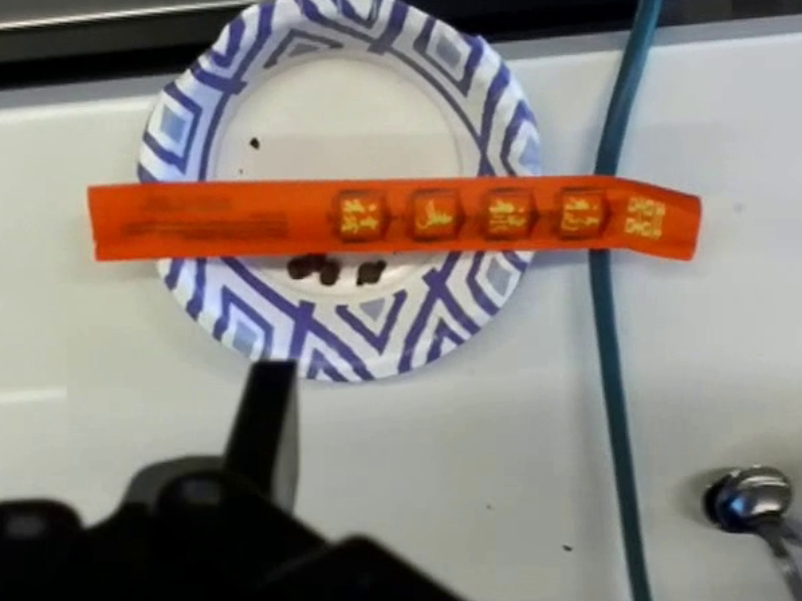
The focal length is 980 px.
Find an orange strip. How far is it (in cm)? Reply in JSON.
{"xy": [394, 217], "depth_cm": 36.3}
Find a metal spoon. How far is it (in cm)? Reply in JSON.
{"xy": [753, 498], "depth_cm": 44.7}
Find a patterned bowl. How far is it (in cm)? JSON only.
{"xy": [341, 329], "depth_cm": 40.1}
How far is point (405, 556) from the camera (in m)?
0.47
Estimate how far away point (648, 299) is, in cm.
42.1
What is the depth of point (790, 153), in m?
0.40
